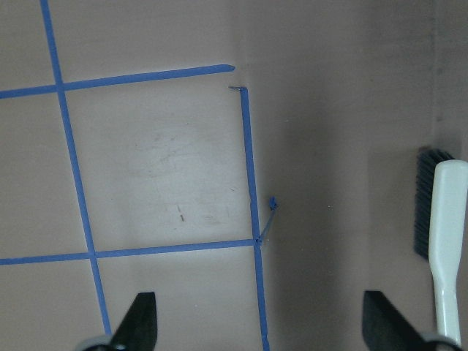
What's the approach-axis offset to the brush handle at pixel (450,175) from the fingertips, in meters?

0.240

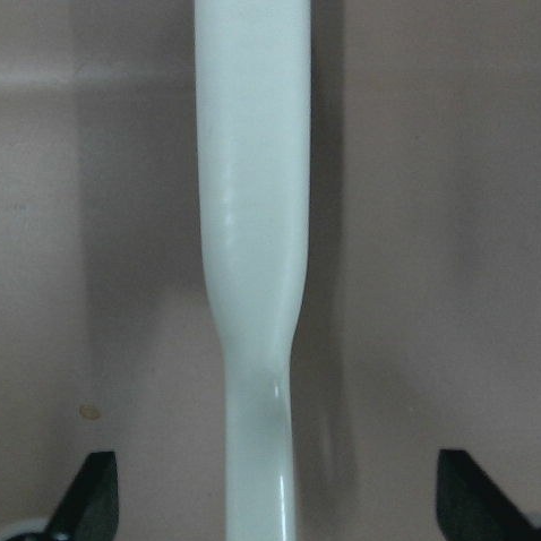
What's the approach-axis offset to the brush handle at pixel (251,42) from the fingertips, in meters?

0.030

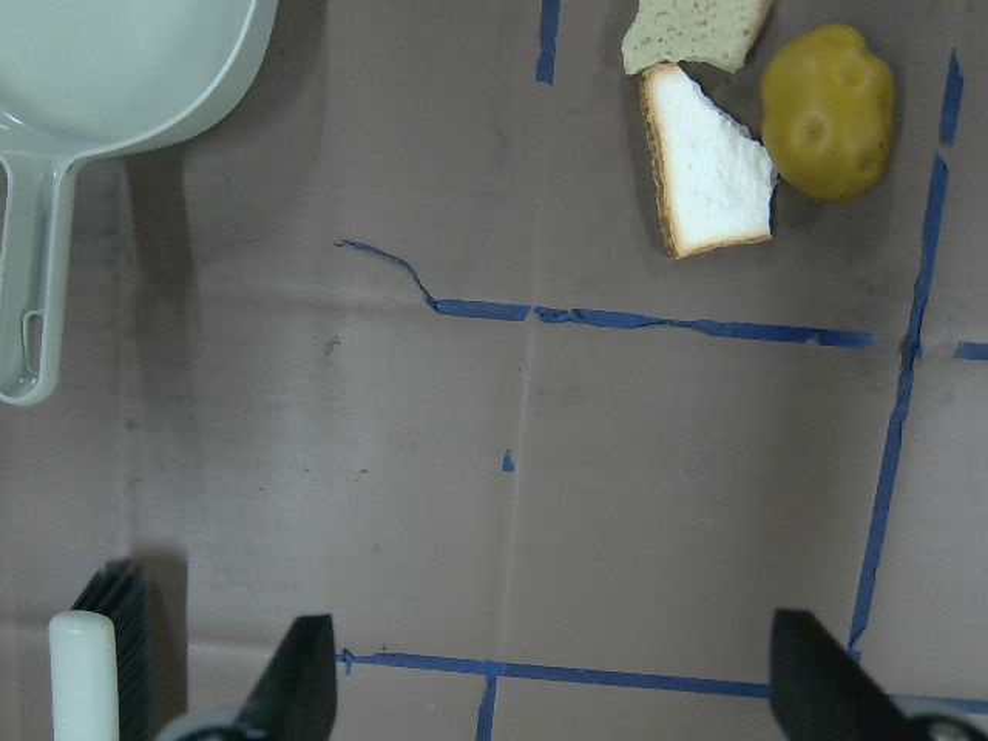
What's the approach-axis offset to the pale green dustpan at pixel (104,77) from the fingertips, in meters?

0.285

